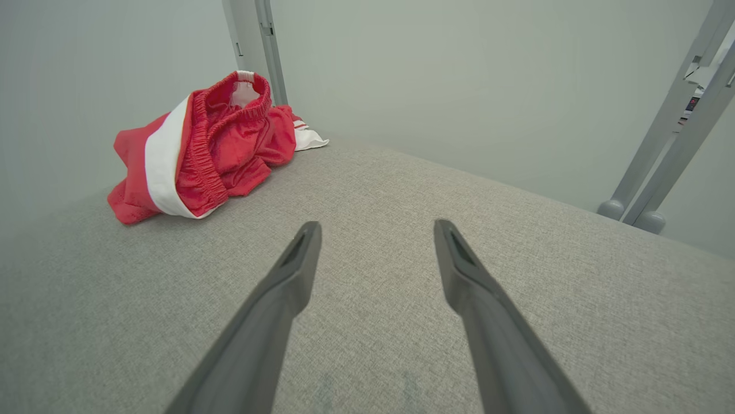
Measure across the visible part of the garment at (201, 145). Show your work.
Real size ≈ 11.5 cm
Endpoints: (179, 103), (230, 197)
Apparent size = √((230 - 179)² + (197 - 103)²) = 107 px
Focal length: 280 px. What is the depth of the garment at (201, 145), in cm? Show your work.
Depth = focal length × real size / apparent size = 280 × 11.5 / 107 = 30.1 cm
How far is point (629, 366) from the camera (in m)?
0.169
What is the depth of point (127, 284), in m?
0.241
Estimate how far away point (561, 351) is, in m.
0.178
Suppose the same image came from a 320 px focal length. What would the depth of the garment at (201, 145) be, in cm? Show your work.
Depth = focal length × real size / apparent size = 320 × 11.5 / 107 = 34.4 cm
